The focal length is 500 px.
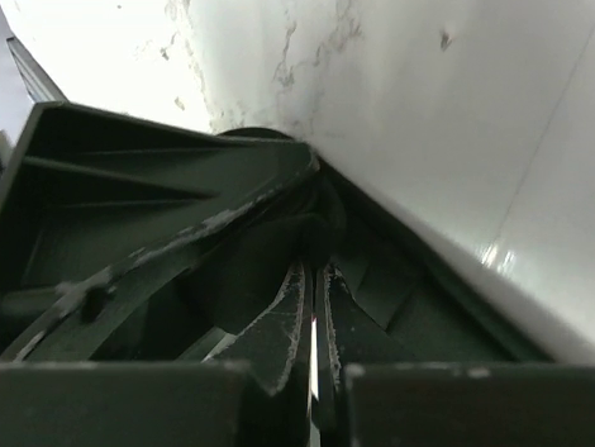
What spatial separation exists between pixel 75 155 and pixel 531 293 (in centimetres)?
12.9

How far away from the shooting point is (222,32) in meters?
0.176

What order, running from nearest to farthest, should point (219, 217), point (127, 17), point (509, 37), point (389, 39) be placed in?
point (509, 37) < point (389, 39) < point (219, 217) < point (127, 17)

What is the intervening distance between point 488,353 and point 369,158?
0.062 metres

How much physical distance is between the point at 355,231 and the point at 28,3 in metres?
0.400

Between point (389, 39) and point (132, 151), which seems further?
point (132, 151)

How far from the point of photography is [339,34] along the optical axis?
12.6 cm

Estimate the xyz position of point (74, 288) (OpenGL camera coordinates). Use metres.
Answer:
(-0.047, -0.013, -0.107)

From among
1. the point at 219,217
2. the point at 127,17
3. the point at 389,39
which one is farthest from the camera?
the point at 127,17

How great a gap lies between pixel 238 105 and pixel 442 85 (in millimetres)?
104

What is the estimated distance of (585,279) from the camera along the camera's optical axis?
101mm

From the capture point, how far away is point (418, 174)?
128 mm

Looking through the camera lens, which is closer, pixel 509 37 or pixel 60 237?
pixel 509 37

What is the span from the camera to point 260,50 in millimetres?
161

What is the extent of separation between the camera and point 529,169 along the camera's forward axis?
0.326 ft

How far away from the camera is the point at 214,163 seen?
5.84 inches

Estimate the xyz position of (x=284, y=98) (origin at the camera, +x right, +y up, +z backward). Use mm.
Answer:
(-4, 42, -164)

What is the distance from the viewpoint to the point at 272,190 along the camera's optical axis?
0.142 meters

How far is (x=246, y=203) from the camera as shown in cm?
13.7

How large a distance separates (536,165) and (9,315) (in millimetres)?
112

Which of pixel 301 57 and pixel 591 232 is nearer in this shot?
pixel 591 232

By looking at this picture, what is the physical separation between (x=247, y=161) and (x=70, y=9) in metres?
0.250

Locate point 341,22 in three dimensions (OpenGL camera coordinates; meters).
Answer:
(0.011, 0.051, -0.124)
